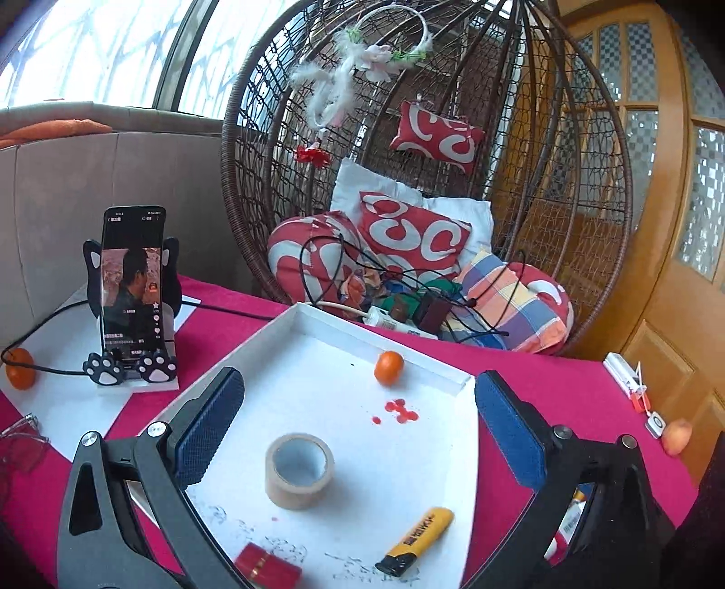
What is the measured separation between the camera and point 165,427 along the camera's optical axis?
6.2 centimetres

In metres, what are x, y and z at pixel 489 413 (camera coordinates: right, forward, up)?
(0.051, 0.093, -0.045)

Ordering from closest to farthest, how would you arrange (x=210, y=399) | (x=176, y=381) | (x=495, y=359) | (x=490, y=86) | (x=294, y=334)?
(x=210, y=399), (x=176, y=381), (x=294, y=334), (x=495, y=359), (x=490, y=86)

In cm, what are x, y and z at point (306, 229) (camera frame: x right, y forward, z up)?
(-9.3, 48.1, 11.8)

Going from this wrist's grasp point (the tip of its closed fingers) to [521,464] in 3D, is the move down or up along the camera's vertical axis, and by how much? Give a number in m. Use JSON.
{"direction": "down", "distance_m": 0.019}

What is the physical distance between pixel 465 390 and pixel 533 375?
207 millimetres

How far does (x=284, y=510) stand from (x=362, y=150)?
97.8 cm

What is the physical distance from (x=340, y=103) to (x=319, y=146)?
4.90 inches

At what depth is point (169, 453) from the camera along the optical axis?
0.056 metres

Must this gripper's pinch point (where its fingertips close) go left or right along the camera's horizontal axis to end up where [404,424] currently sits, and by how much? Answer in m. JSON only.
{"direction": "right", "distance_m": 0.051}

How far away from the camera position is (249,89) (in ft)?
1.218

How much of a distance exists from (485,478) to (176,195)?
71.7cm

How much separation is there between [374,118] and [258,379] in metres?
0.897

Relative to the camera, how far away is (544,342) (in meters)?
0.476

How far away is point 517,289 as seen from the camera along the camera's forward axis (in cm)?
58.7

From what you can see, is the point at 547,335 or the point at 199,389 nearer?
the point at 199,389

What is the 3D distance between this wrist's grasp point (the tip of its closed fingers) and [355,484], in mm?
149

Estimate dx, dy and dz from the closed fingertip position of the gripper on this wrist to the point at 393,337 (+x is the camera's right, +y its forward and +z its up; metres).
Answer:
(0.055, 0.301, -0.030)

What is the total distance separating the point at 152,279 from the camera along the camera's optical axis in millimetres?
219

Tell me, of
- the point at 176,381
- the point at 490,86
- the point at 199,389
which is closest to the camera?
the point at 199,389

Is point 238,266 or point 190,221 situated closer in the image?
point 190,221

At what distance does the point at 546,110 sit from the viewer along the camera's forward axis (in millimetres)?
694

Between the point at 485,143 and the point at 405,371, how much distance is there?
92.9cm

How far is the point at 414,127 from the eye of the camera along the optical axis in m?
0.795

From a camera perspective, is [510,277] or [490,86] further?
[490,86]

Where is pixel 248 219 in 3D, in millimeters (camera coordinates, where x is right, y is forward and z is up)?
(-198, 461, 137)

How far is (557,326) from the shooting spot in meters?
0.462
